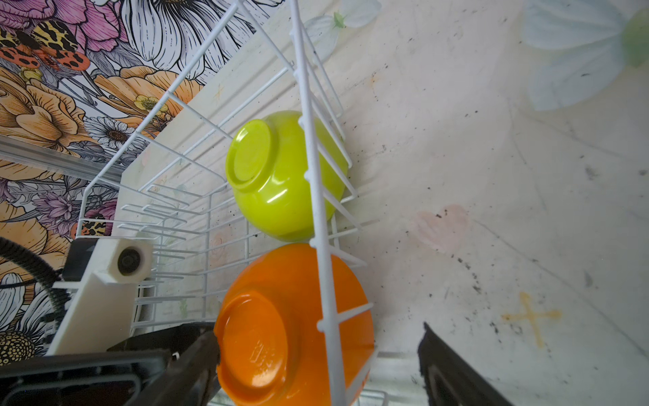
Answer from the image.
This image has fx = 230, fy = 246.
Tell me the sideways offset of the lime-green bowl near 267,166 relative to the end effector. [millimeters] Count left as positive. -> 34
What's the distance from my viewpoint to the lime-green bowl near 267,166? [millimeters] -> 160
In order to align with the orange bowl near 271,369, should the arm translate left or right? -> left
Along the hand's up/down axis, how far is the lime-green bowl near 267,166 from the gripper's pointing line? [millimeters] Count up as positive. -> 44
In the picture from the camera on the wrist, what's the up/down difference between the orange bowl near 271,369 and the gripper's direction line? [millimeters] Positive means up. -> -26
How much more must the gripper move forward for its fingers to be level with the orange bowl near 271,369? [millimeters] -> 6
